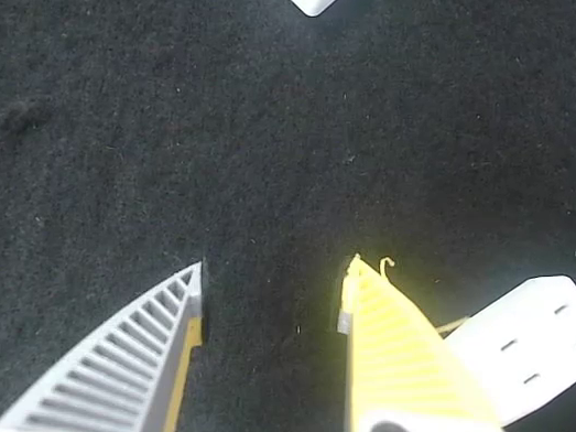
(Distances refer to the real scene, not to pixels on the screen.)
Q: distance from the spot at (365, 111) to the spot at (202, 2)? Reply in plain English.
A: As the crow flies, the spot at (365, 111) to the spot at (202, 2) is 2.9 in.
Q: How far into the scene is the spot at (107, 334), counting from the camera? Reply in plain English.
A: As far as I can tell, the spot at (107, 334) is 3.7 in from the camera.
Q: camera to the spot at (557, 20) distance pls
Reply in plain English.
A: From where the picture was taken, the spot at (557, 20) is about 8.2 in away.
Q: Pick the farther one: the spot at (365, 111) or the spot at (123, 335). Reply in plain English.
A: When the spot at (365, 111) and the spot at (123, 335) are compared by camera distance, the farther is the spot at (365, 111).
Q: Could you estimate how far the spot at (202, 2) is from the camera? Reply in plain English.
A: The camera sees the spot at (202, 2) at a depth of 7.4 in.
